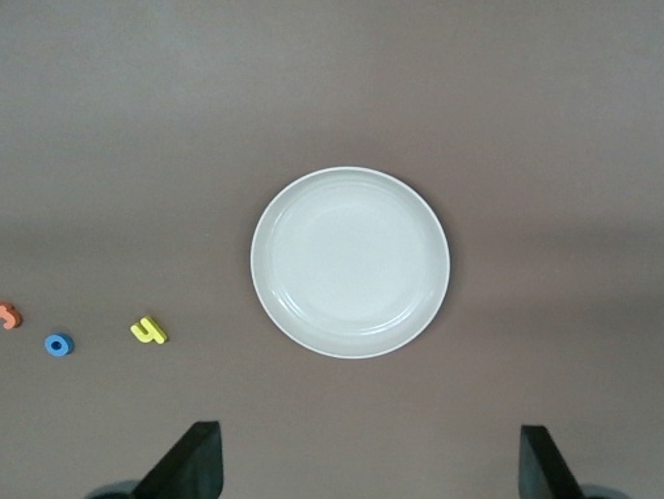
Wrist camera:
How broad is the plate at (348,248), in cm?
20.0 centimetres
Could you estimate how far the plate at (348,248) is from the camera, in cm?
52.6 centimetres
